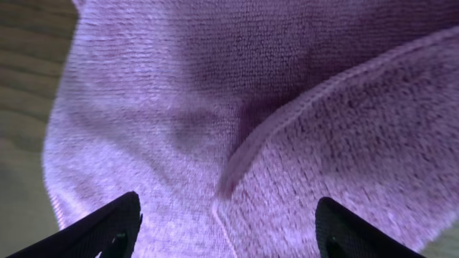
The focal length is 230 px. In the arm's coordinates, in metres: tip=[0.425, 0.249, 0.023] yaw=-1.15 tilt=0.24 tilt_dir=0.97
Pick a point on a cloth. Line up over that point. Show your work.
Cloth: at (246, 107)
Spot straight below the gripper: (234, 181)
Offset right in the image ≈ 0.006 m
Offset up in the image ≈ 0.040 m
Image right, in the arm's axes = (cos(yaw), sin(yaw)) = (cos(-1.15), sin(-1.15)) = (0.408, -0.913)
Image up, in the arm's axes = (-sin(yaw), cos(yaw)) = (0.913, 0.408)
Move = offset right * image right + offset up * image up = 0.006 * (0.408, -0.913) + 0.040 * (0.913, 0.408) = (0.039, 0.011) m
New position = tip + move = (0.425, 0.249) + (0.039, 0.011) = (0.464, 0.260) m
Length of the move = sqrt(0.039^2 + 0.011^2) = 0.041 m
Lined up already (within 0.02 m)? 0.041 >= 0.02, so no
